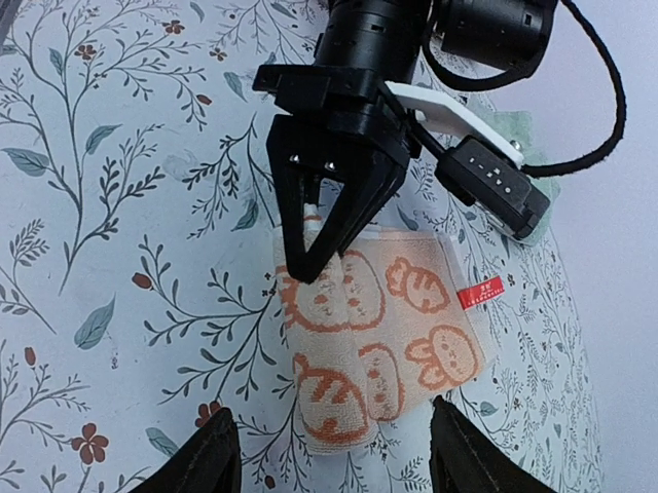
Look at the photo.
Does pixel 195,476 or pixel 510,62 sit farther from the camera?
pixel 510,62
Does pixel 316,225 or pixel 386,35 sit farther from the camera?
pixel 316,225
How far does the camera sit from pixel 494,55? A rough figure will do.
164 mm
